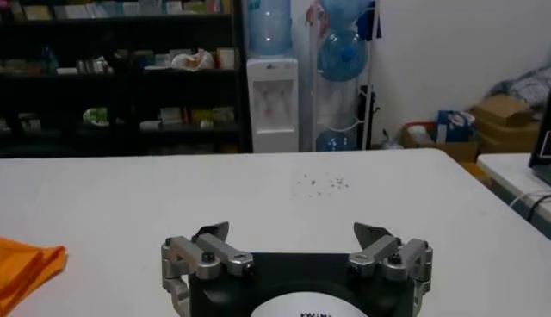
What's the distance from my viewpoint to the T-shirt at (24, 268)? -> approx. 38.7 cm
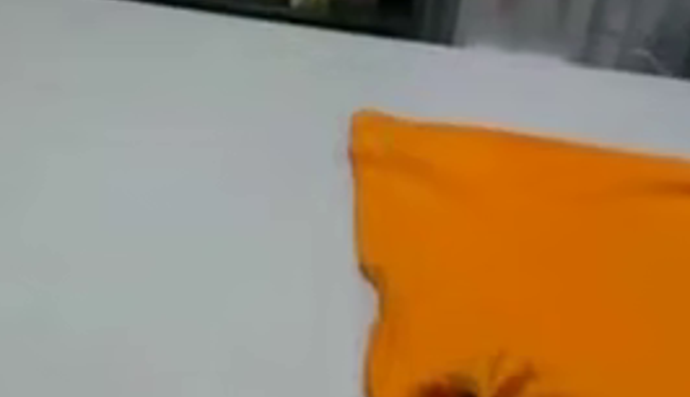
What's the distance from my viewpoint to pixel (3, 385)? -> approx. 34.6 cm
